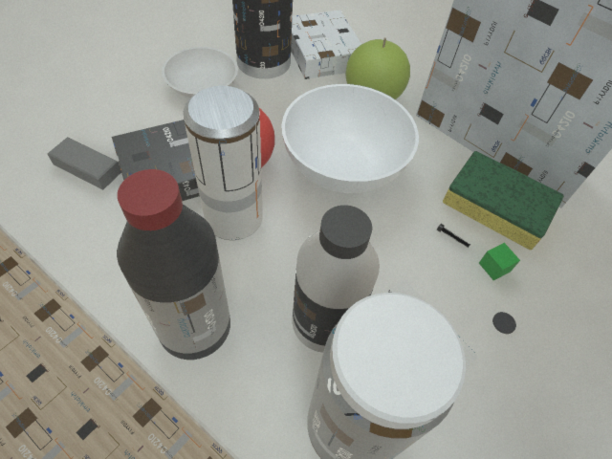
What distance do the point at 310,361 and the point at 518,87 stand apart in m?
0.305

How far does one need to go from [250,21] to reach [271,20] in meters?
0.022

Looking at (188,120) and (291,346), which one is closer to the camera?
(188,120)

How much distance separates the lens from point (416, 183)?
474 mm

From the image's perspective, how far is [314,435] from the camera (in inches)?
11.90

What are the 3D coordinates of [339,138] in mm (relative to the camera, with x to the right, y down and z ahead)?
(36, -97, 496)

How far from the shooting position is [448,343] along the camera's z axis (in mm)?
215

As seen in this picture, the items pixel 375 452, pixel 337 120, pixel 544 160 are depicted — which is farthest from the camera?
pixel 337 120

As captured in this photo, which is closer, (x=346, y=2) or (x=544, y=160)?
(x=544, y=160)

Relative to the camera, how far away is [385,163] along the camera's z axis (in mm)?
471

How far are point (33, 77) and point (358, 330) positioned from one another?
1.661 ft

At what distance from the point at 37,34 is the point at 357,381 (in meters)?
0.595

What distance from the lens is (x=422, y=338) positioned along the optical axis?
0.216m

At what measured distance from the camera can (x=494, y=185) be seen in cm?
44.2

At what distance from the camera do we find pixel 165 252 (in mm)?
250

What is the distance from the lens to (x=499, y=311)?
0.397 metres

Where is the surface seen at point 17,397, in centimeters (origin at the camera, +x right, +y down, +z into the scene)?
(-61.9, 36.0, 100.2)
